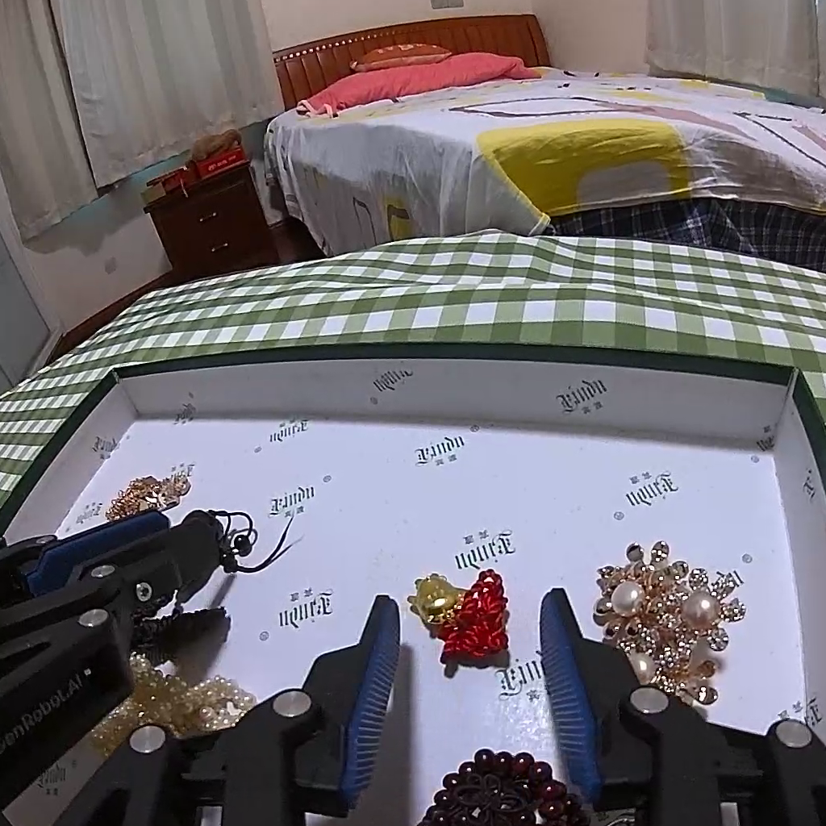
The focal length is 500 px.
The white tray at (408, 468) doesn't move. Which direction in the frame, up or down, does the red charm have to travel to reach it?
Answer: up
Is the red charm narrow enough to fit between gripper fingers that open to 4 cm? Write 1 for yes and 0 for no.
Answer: 1
